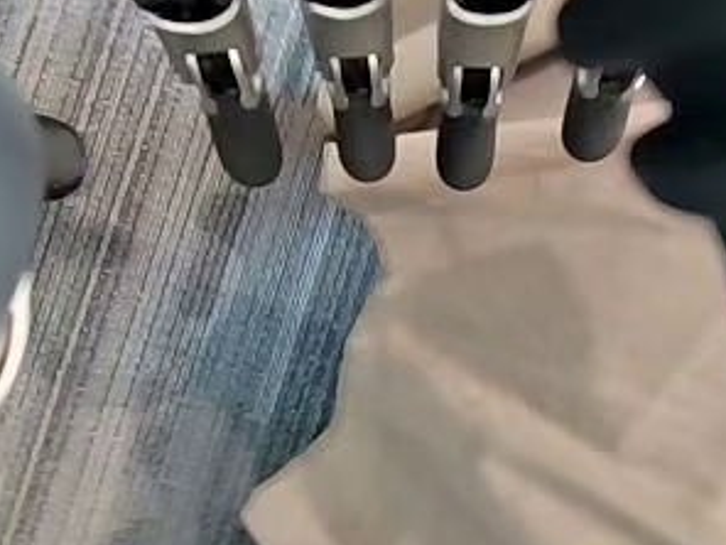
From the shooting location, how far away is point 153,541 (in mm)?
615

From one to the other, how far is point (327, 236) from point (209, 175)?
11.2 centimetres

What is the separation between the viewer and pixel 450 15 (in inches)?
5.32

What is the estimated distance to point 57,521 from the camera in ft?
1.935

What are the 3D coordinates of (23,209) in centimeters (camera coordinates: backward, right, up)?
(-19.3, -8.6, 1.6)

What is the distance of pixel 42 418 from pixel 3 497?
0.064 meters

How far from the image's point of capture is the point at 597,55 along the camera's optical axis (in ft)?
0.227

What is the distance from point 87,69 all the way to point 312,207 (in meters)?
0.205

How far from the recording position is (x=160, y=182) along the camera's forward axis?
1.975 feet

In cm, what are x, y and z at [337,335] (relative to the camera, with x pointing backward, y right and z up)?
(-66.1, -2.2, -5.6)

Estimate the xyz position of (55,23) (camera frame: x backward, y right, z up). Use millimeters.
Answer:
(-563, -228, 185)

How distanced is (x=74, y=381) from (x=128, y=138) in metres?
0.195

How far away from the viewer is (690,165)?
63mm

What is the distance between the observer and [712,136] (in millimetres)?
62

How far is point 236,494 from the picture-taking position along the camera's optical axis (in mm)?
636

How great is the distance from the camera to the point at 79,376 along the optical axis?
591 mm
